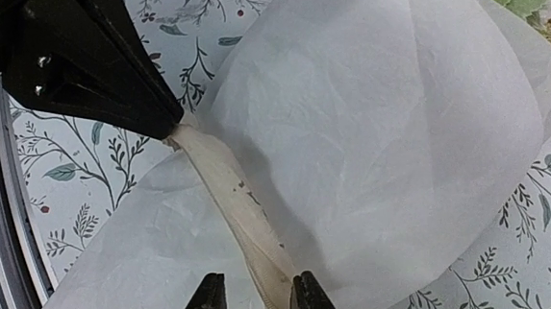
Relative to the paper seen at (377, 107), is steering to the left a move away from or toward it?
away from

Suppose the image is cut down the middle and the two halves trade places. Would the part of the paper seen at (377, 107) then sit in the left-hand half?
yes

